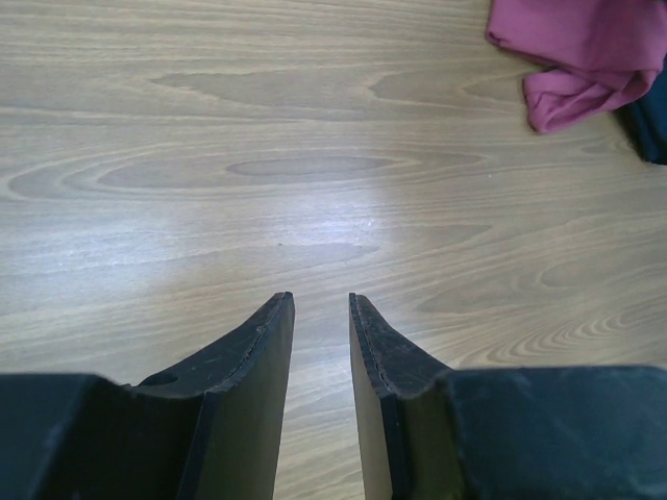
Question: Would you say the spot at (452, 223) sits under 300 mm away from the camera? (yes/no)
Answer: No.

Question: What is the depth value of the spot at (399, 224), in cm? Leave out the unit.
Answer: 39.1

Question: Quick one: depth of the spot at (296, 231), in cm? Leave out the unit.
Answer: 35.6

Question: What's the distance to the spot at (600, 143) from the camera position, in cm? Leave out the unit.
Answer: 48.8

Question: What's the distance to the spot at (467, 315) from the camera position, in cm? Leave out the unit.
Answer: 41.5

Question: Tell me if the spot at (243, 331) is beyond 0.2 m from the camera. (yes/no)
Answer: No.

